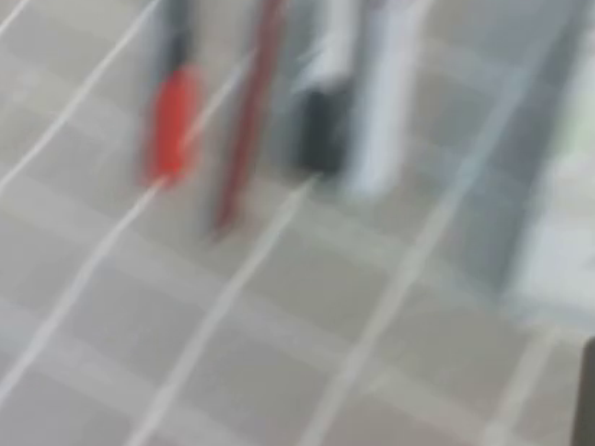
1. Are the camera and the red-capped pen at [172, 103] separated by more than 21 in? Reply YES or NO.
NO
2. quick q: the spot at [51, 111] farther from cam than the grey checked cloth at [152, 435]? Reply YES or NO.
YES
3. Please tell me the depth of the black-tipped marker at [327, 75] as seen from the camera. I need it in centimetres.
around 32.9 cm
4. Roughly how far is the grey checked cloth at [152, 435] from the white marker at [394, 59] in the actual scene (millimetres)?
around 165 mm
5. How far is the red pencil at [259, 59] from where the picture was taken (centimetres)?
around 33.6 cm
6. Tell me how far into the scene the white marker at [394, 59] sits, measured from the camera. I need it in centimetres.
around 33.3 cm
